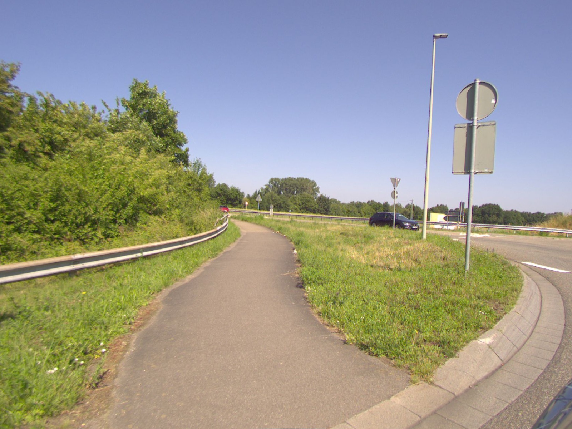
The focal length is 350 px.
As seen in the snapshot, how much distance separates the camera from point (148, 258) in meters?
9.40

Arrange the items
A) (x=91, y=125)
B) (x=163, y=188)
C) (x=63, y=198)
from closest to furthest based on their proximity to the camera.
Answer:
(x=63, y=198), (x=163, y=188), (x=91, y=125)

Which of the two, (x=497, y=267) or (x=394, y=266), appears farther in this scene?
(x=394, y=266)

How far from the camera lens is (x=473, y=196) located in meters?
6.90

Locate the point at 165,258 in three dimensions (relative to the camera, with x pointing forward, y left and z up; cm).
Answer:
(908, 305, -107)

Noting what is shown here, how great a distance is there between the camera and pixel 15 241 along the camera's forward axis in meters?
7.36

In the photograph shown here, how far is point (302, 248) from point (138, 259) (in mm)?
5116

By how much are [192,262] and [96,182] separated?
17.7 feet

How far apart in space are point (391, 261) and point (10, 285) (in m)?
8.81

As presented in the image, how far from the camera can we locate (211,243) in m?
12.2

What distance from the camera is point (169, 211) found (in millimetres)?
14371

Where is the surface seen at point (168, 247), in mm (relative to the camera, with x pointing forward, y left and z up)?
(10116, 3327, -907)

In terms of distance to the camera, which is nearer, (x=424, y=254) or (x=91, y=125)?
(x=424, y=254)

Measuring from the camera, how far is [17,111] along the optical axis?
13.0 metres

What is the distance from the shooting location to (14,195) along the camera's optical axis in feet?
26.6

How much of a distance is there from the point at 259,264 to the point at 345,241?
800 centimetres

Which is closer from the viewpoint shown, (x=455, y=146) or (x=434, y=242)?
(x=455, y=146)

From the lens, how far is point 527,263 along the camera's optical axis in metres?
9.78

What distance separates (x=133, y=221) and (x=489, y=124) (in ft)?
35.5

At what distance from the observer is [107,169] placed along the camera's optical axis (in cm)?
1203

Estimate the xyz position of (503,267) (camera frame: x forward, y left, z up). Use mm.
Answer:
(7811, -4836, -1136)

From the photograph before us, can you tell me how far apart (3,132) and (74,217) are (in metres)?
6.39

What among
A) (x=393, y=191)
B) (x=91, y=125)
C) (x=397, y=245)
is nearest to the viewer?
(x=397, y=245)
